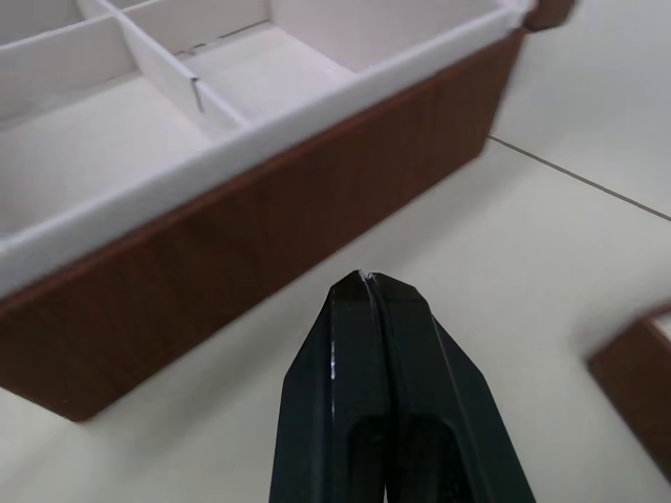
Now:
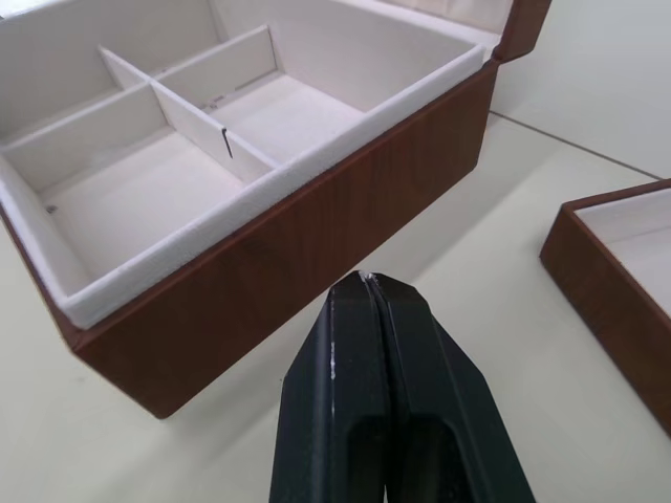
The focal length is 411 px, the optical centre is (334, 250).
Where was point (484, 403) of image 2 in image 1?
on the gripper
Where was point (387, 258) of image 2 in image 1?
hidden
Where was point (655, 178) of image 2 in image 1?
out of view
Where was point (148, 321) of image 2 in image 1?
on the gripper
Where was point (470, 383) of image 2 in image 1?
on the gripper
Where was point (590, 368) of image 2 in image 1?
out of view
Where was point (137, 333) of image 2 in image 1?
on the gripper
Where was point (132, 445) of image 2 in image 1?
out of view
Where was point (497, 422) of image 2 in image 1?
on the gripper
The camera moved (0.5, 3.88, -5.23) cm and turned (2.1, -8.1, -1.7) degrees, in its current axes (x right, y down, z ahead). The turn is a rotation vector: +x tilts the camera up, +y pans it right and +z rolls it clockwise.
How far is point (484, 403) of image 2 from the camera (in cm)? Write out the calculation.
Match in image 1: it moves with the camera, so can't triangulate
Depth ≈ 6.3 cm
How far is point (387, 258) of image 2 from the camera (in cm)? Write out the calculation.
Match in image 1: hidden, so can't triangulate
Depth ≈ 16.5 cm
